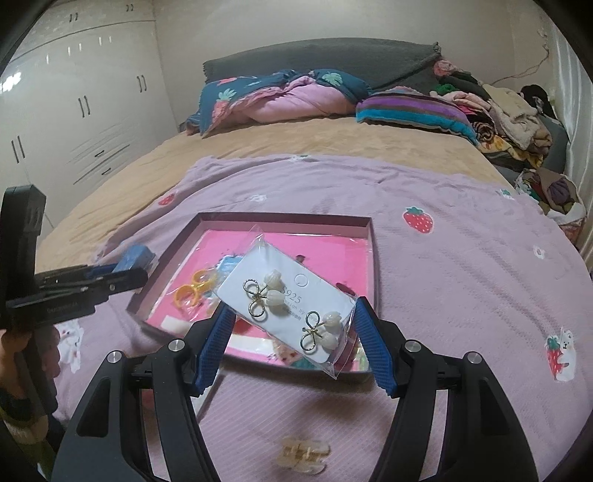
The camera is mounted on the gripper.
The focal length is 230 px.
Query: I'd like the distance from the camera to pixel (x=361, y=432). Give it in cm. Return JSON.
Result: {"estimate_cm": 14.6}
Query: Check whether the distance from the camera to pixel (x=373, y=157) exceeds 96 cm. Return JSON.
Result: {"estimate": false}
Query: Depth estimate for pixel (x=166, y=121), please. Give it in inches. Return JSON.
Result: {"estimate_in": 84.1}
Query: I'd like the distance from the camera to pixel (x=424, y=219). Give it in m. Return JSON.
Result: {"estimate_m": 0.354}
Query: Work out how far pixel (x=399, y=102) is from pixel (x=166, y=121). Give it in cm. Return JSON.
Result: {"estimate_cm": 255.9}
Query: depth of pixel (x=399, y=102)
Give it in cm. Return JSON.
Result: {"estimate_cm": 83.0}
